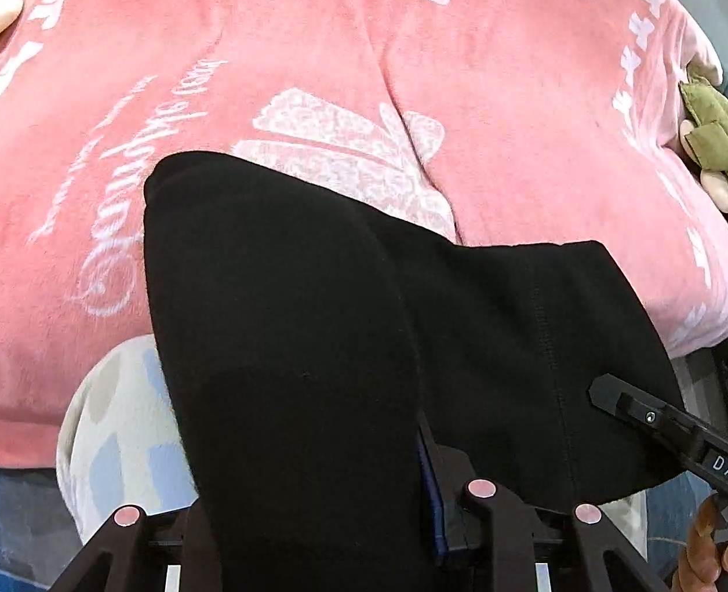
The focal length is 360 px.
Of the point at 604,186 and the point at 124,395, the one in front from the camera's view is the point at 124,395.
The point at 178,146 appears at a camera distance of twenty-three centimetres.
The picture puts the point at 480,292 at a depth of twenty centimetres.
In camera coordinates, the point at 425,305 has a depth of eighteen centimetres.
